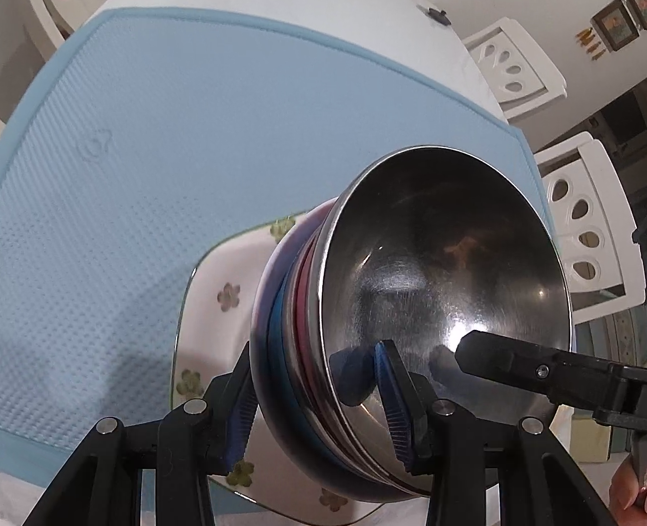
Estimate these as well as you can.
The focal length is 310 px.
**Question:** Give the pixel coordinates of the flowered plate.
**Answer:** (x=217, y=296)

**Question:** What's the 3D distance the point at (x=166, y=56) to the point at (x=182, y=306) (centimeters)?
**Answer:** 25.5 cm

